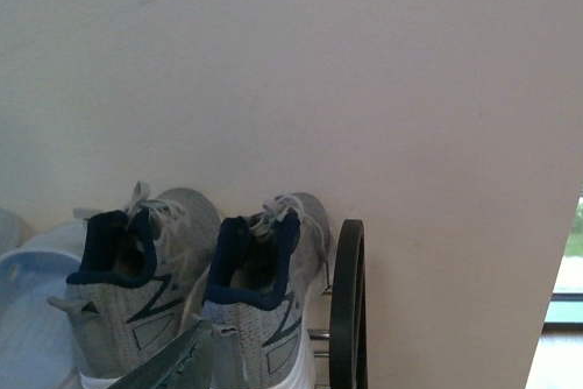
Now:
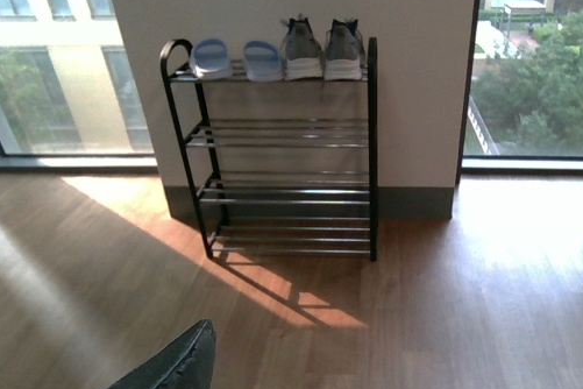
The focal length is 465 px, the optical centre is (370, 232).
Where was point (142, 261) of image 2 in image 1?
hidden
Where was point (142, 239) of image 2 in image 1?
hidden
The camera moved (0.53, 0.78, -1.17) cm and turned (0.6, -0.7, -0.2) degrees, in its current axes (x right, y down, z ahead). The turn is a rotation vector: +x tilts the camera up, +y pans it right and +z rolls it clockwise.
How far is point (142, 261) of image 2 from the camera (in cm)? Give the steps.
Same point in image 1: hidden, so can't triangulate
Estimated depth ≈ 126.2 cm
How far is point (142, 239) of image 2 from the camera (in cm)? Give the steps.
Same point in image 1: hidden, so can't triangulate
Estimated depth ≈ 134.7 cm
